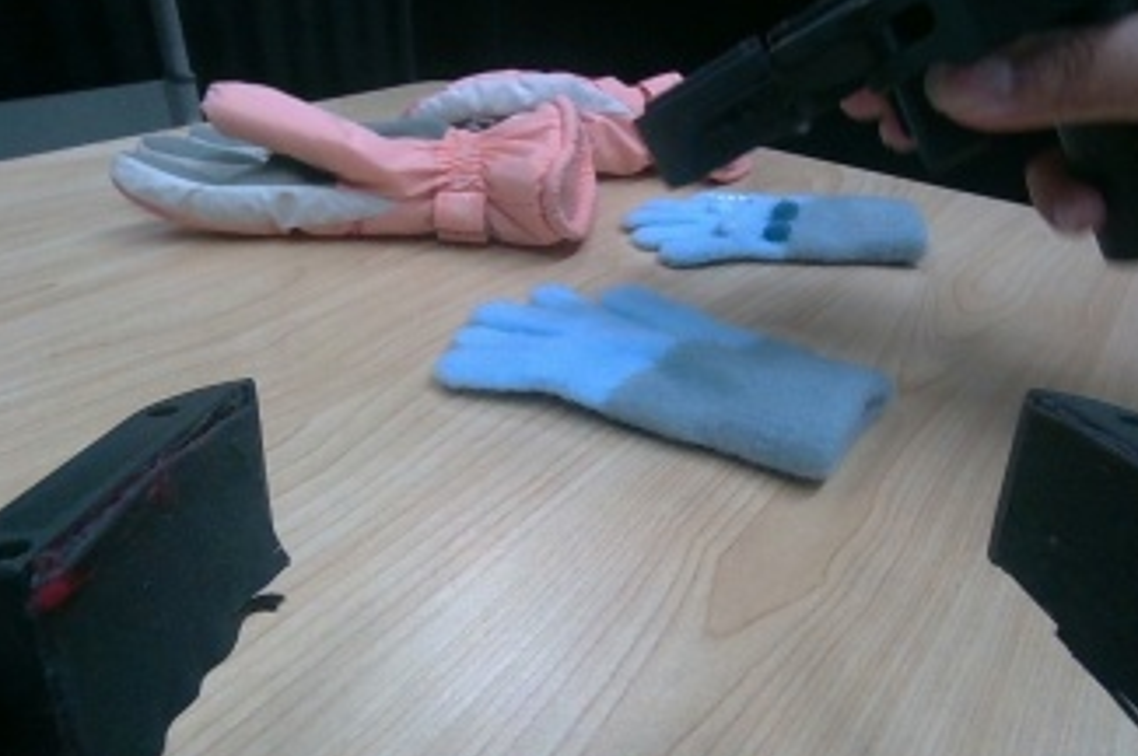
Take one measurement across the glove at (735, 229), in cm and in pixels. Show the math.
Actual size ≈ 13.5 cm
Endpoints: (628, 229), (926, 229)
Size in the image = 926 - 628 = 298 px
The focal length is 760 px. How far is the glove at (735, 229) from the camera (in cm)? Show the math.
Distance from the camera = focal length · actual size / size in the image = 760 · 13.5 / 298 = 34.4 cm
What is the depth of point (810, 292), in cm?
31.3
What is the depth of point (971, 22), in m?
0.174
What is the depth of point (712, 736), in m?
0.144
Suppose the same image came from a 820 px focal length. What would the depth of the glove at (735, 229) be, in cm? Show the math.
Distance from the camera = focal length · actual size / size in the image = 820 · 13.5 / 298 = 37.1 cm
